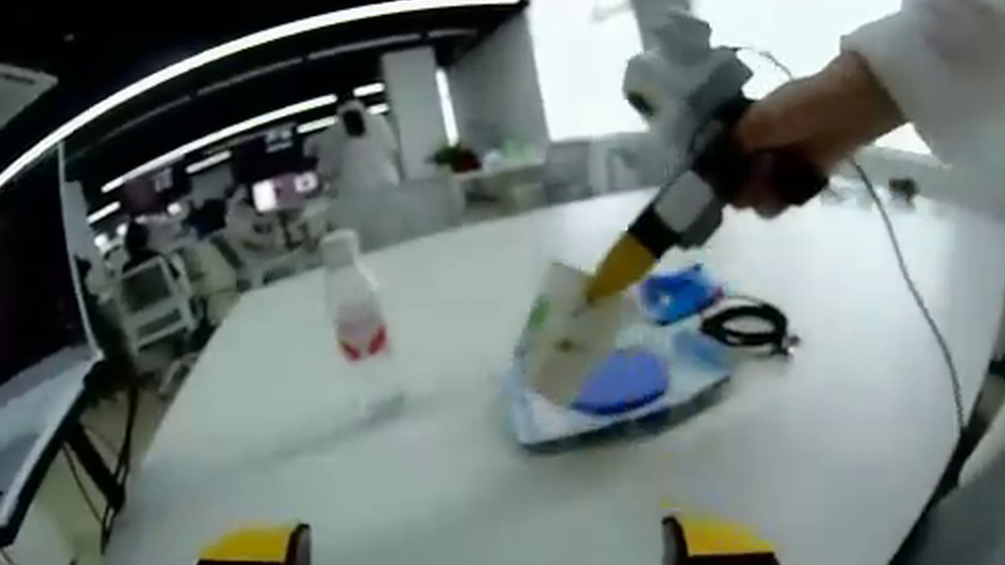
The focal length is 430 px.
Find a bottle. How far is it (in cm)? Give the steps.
Position in the image: (353, 288)
Opposite edges: (335, 327), (382, 315)
Apparent size = √((382 − 335)² + (327 − 315)²) = 49 px
Physical size ≈ 4.5 cm
Depth = focal length × physical size / apparent size = 430 × 4.5 / 49 = 39.5 cm
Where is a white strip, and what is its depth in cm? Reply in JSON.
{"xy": [465, 1], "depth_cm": 336.9}
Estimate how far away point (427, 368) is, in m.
0.49
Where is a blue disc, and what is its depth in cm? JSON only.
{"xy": [628, 380], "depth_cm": 36.8}
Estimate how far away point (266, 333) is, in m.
0.72
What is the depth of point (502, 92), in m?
4.96
